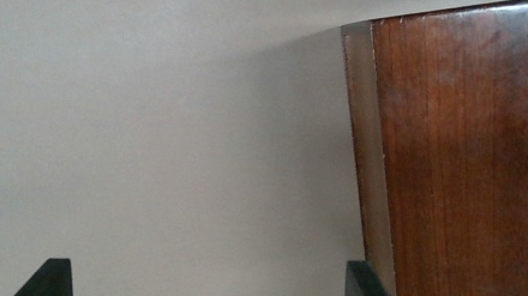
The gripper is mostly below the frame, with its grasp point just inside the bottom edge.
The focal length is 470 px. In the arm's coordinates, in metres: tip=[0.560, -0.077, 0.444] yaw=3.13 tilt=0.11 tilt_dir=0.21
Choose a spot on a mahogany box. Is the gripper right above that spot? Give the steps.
Mahogany box: at (498, 177)
Going straight down, the gripper lands at: (269, 117)
Error right in the image ≈ 0.199 m
Error up in the image ≈ -0.023 m
Image right, in the arm's axes = (cos(yaw), sin(yaw)) = (cos(3.13), sin(3.13)) = (-1.000, 0.012)
Image up, in the arm's axes = (-sin(yaw), cos(yaw)) = (-0.012, -1.000)
Move = error right * image right + error up * image up = 0.199 * (-1.000, 0.012) + (-0.023) * (-0.012, -1.000) = (-0.199, 0.025) m
Target = tip + move = (0.560, -0.077) + (-0.199, 0.025) = (0.361, -0.052) m
Distance to move = sqrt((-0.199)^2 + 0.025^2) = 0.201 m
Lined up (within 0.02 m)? 0.201 >= 0.02, so no
